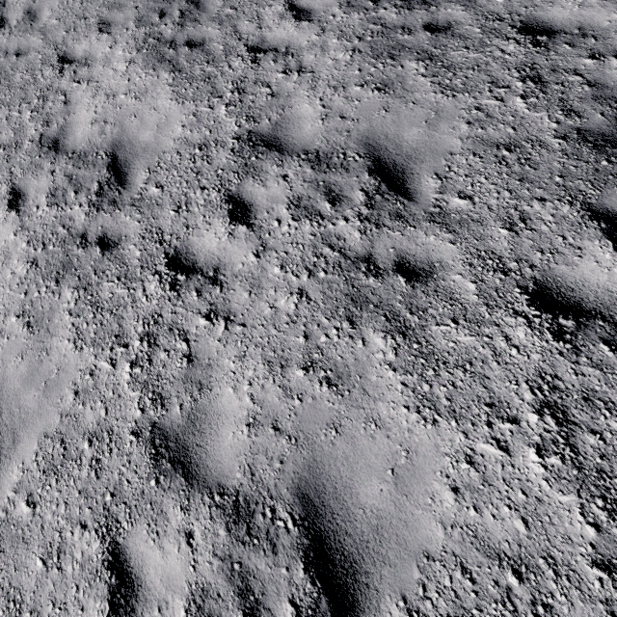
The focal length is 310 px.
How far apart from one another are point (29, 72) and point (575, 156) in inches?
380

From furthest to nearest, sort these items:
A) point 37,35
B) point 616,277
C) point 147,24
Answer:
1. point 37,35
2. point 147,24
3. point 616,277

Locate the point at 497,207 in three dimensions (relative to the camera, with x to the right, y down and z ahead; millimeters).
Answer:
(2076, -1104, 3381)

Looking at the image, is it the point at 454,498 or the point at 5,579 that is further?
the point at 5,579

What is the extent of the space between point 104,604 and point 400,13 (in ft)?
27.6

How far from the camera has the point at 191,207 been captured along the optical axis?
428 cm

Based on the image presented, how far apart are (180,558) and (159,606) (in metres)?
0.39

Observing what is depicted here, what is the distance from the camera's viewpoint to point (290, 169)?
13.7 feet

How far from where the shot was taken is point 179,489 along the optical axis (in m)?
3.02

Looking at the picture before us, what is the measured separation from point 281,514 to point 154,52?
767 cm

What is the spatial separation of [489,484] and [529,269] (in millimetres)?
2042

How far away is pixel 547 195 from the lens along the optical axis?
131 inches

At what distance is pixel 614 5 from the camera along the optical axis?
420cm

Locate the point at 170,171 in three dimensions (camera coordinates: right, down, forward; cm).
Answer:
(-208, -206, 463)

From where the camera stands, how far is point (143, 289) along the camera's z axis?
398 cm

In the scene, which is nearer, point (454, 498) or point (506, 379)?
point (454, 498)

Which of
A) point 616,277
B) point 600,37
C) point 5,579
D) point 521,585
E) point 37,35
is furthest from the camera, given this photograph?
point 37,35

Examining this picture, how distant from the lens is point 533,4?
4.49m

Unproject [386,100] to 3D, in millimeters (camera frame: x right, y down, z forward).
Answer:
(1077, -2883, 4281)

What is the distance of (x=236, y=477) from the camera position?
294cm

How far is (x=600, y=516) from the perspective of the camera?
2.31 m

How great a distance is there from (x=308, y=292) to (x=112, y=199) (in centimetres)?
354

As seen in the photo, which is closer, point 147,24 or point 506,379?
point 506,379
